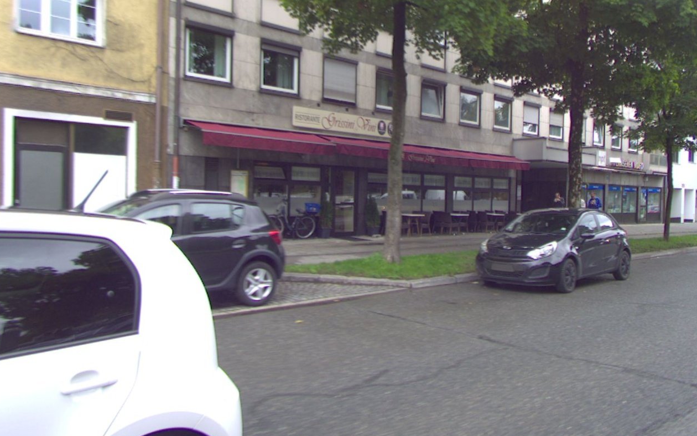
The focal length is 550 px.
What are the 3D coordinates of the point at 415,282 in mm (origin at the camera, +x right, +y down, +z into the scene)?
(1228, 1135, 10024)

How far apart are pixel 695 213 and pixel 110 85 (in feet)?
137

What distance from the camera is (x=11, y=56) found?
11.5m

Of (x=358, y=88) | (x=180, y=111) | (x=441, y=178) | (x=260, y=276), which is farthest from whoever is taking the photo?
(x=441, y=178)

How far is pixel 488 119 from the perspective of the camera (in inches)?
894

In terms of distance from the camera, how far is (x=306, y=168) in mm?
16884

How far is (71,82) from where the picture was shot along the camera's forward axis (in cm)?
1221

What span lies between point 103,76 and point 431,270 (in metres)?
8.64

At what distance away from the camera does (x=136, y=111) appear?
13.2 meters

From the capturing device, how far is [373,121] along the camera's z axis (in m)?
18.3

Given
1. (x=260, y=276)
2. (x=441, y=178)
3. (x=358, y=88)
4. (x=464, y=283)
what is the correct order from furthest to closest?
1. (x=441, y=178)
2. (x=358, y=88)
3. (x=464, y=283)
4. (x=260, y=276)

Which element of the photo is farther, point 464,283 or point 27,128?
point 27,128

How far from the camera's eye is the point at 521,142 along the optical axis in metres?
23.8

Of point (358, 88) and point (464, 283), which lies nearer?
point (464, 283)

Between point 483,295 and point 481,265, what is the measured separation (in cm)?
120

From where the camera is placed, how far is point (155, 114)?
1351 cm

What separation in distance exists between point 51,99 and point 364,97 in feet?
31.0

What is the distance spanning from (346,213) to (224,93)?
597cm

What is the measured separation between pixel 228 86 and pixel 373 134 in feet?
18.0

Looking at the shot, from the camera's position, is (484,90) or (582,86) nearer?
(582,86)

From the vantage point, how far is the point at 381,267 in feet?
34.8

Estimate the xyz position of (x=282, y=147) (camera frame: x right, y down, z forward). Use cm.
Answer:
(-175, -180, 1451)

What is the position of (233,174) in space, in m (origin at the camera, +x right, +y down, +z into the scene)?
(-3.15, -1.16, 15.03)
